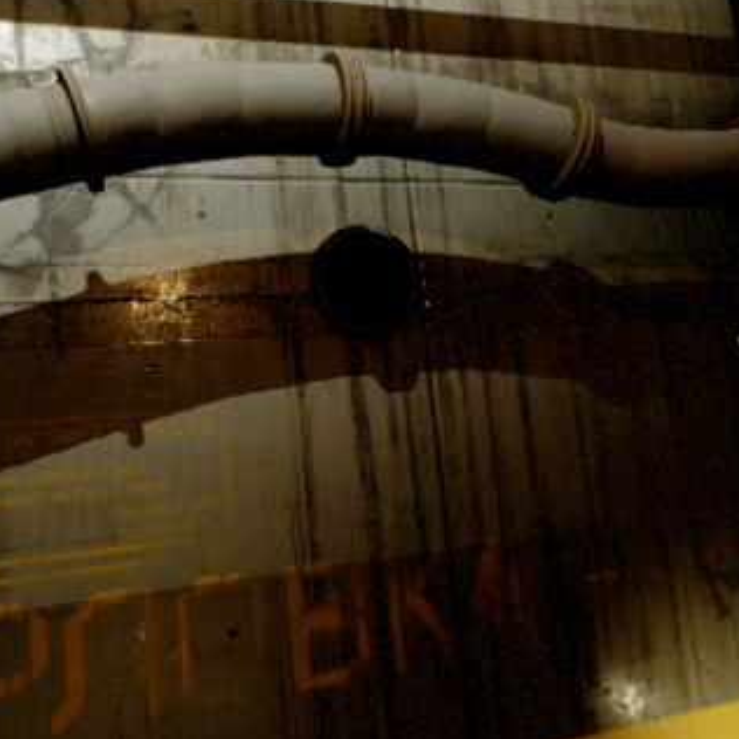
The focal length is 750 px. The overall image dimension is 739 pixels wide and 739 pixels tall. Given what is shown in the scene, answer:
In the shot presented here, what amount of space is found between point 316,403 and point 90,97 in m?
2.41

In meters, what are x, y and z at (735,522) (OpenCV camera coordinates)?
(2.86, 1.20, 6.20)

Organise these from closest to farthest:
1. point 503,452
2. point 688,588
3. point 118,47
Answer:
point 118,47 < point 503,452 < point 688,588

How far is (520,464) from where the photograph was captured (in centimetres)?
558

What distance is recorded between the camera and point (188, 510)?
4.68 m

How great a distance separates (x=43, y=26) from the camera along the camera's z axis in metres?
4.71

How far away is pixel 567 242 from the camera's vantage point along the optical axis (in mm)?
5975

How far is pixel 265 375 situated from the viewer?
4.97m

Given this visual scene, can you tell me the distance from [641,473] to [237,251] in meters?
3.50

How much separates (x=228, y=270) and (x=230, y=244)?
0.59 feet

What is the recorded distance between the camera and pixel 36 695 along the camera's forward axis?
425 cm

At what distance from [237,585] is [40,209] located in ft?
8.84

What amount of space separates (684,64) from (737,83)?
1.91 ft

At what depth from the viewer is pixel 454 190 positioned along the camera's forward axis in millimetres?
5675

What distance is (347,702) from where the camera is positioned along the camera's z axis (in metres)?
4.90

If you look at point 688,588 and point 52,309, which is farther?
point 688,588

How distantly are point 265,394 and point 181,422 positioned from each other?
0.58 meters

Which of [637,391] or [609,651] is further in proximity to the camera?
[637,391]

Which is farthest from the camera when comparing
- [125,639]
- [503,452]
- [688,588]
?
[688,588]

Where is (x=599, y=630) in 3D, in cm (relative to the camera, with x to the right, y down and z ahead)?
(164, 188, 564)

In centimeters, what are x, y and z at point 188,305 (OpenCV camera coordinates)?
(-121, -43, 484)

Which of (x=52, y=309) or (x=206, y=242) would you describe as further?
(x=206, y=242)

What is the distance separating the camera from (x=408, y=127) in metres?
4.26
